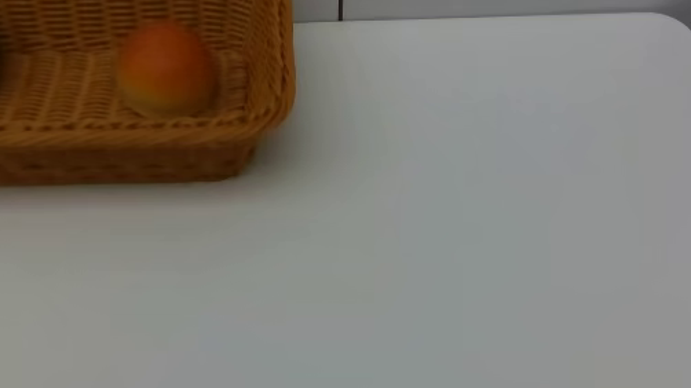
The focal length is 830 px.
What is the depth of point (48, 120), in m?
0.573
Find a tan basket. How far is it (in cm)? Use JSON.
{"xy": [103, 141], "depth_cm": 48.2}
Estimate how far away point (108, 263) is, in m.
0.497
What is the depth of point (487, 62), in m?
0.628
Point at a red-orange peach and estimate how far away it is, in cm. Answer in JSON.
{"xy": [165, 68], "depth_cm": 54.1}
